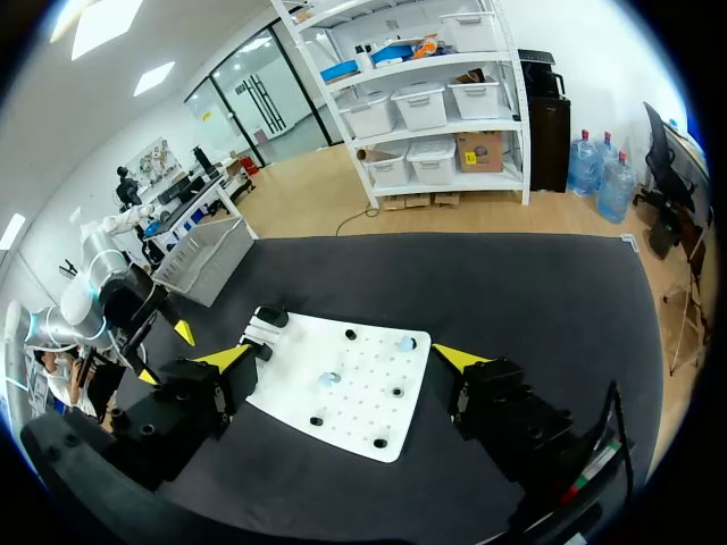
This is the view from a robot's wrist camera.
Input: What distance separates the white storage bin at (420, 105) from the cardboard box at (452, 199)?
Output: 70.5 cm
